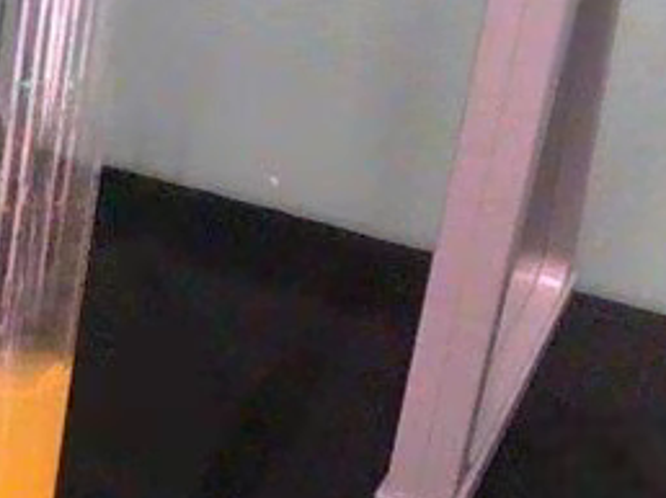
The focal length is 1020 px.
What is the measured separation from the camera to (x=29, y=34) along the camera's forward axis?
0.138 metres

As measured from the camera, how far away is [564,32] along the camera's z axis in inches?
10.38

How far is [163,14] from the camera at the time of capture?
18.83 inches

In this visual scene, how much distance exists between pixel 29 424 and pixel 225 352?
8.95 inches

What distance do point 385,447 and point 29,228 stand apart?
21.7 cm

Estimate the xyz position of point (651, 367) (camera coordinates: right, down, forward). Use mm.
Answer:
(126, 47, 394)

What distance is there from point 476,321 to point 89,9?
0.170 metres

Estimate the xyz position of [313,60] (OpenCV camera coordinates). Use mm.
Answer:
(-8, -82, 459)

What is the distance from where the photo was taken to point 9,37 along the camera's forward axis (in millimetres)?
138

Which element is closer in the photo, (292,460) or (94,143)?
(94,143)

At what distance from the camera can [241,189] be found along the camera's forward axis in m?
0.500

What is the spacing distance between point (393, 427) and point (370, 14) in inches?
7.19

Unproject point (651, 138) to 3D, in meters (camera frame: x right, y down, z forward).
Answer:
(0.127, -0.044, 0.409)

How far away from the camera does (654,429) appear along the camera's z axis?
0.361 m

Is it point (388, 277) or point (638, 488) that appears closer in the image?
point (638, 488)

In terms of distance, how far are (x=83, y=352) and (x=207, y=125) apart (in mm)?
155

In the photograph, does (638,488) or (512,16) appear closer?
(512,16)

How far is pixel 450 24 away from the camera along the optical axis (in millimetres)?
429

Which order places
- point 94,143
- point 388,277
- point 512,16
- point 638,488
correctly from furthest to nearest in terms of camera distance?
point 388,277 → point 638,488 → point 512,16 → point 94,143

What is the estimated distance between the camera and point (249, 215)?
483 millimetres

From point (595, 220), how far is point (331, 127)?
124 mm

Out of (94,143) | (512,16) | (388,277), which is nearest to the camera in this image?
(94,143)

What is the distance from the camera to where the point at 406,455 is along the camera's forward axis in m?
0.301
